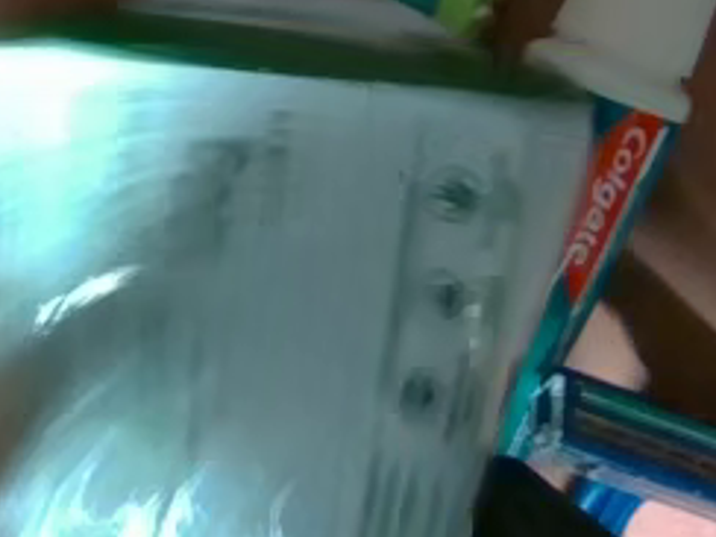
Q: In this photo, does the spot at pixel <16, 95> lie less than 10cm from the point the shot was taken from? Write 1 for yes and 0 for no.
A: 1
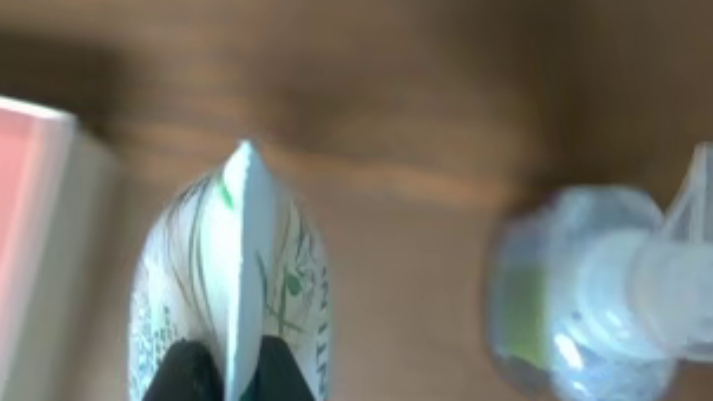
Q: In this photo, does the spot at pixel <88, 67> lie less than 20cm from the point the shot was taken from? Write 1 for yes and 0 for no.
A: 0
